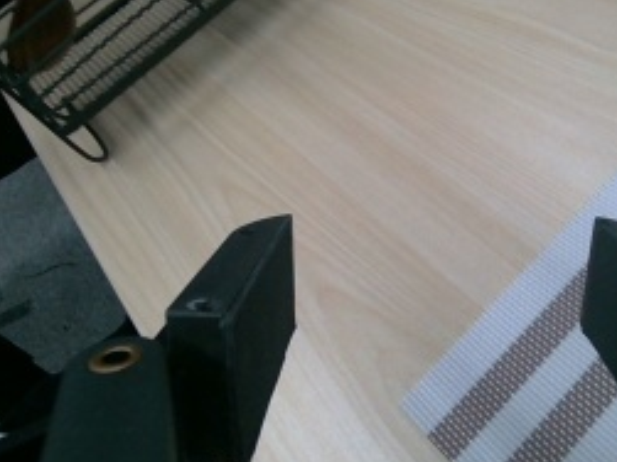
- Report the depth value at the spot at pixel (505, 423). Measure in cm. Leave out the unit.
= 16.1
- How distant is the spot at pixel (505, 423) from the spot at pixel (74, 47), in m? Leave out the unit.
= 0.381
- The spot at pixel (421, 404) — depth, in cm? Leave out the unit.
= 17.5
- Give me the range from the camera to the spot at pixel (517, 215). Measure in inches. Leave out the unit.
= 7.6
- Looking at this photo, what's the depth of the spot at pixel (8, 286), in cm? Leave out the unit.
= 136.0
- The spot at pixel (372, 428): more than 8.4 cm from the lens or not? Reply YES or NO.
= YES.
